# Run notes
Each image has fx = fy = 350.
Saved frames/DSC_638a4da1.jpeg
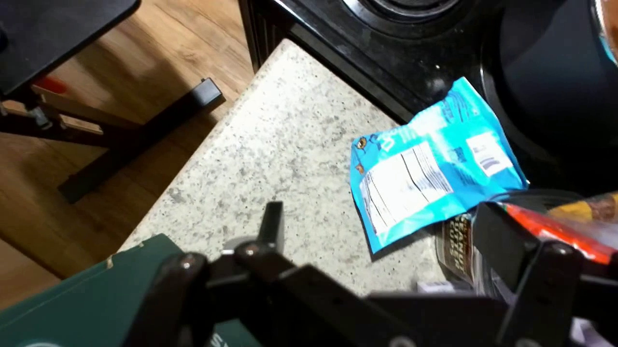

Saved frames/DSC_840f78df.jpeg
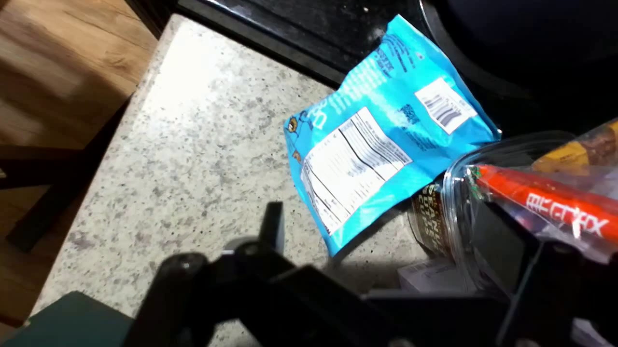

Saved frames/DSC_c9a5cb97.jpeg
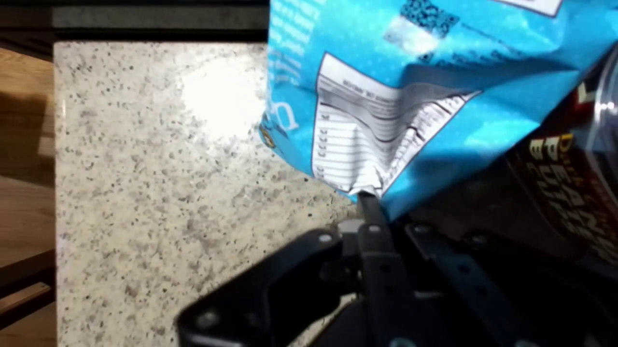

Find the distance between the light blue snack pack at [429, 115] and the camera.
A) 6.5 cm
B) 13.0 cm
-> B)
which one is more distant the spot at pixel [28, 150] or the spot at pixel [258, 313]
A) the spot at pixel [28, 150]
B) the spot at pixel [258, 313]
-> A)
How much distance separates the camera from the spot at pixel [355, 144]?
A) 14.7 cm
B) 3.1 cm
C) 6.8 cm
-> A)
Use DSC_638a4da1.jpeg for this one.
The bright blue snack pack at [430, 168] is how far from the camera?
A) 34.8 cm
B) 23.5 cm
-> A)
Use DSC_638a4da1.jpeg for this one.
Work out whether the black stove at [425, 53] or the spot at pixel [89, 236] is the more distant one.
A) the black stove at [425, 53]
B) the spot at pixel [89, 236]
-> B)
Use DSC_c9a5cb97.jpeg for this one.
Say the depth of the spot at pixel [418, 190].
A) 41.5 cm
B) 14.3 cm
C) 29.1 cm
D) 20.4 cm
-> B)
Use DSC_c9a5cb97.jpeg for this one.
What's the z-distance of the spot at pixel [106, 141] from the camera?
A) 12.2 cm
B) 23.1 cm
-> B)
